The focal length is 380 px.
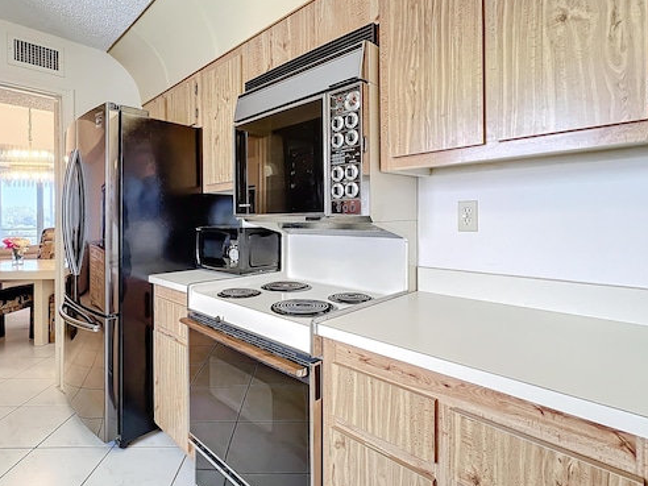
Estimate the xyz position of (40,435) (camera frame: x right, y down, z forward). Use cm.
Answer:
(-160, 107, 212)

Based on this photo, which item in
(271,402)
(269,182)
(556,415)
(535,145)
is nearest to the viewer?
(556,415)

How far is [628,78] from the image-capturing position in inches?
34.3

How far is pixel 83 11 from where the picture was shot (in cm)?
219

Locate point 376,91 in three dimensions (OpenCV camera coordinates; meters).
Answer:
(0.18, -0.54, 1.32)

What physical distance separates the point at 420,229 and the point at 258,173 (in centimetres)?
74

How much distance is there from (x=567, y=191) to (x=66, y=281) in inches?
108

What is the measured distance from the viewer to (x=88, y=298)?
2.07 meters

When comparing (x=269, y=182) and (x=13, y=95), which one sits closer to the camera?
(x=269, y=182)

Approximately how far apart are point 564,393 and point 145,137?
2.04 metres

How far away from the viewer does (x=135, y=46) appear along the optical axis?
2.59m

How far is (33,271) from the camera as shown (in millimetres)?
3402

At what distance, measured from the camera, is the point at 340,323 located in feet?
3.85

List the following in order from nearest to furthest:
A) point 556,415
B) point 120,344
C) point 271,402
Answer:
point 556,415 < point 271,402 < point 120,344

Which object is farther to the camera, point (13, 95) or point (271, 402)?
point (13, 95)

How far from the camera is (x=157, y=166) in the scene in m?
2.02

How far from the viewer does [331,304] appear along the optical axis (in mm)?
1491

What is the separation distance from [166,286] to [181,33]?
5.19ft

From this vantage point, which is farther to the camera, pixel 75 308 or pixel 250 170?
pixel 75 308

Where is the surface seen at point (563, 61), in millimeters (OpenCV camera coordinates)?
(597, -459, 954)

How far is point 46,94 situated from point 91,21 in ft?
2.08

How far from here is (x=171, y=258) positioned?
2.14 m

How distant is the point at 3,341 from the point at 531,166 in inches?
189
